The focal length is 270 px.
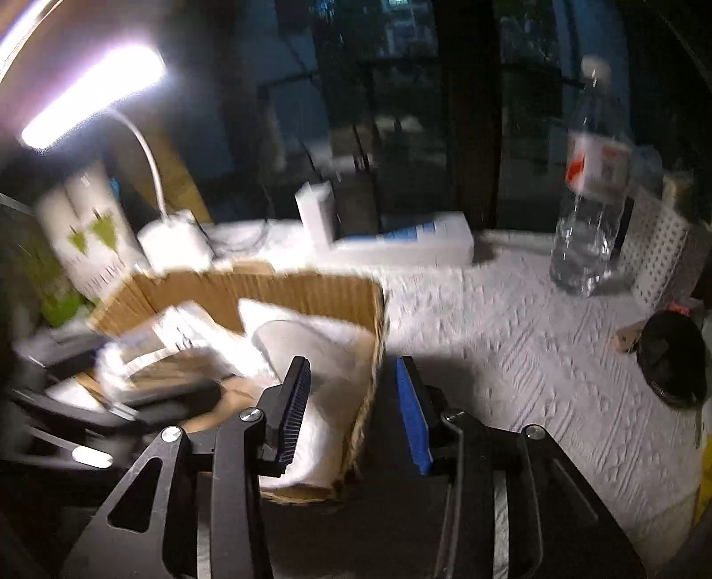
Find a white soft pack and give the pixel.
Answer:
(312, 356)

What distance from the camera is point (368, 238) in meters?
0.280

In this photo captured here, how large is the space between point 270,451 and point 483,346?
174 millimetres

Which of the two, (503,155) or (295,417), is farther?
(503,155)

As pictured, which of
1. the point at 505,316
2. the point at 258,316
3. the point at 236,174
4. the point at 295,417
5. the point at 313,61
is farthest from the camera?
the point at 236,174

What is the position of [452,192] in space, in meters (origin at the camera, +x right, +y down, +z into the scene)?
(0.138, -0.136, 0.345)

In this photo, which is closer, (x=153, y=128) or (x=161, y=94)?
(x=161, y=94)

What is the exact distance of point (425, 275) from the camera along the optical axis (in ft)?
0.861

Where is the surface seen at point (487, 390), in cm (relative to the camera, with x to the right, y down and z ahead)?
(9.2, 6.8, 16.2)

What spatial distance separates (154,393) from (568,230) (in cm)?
31.2

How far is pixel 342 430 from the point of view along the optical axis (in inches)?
4.02

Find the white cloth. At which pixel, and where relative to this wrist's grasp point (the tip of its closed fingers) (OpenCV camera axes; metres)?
(534, 356), offset (0.138, 0.014, 0.043)

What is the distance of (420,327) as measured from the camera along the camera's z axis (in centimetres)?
21.5

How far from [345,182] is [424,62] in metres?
0.225

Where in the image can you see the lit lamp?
(89, 94)

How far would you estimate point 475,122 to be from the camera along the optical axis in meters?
0.268

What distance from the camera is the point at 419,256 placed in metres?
0.269

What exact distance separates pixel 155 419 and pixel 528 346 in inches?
9.36

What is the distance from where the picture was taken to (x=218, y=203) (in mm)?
415

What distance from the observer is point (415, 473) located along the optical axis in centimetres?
13.0
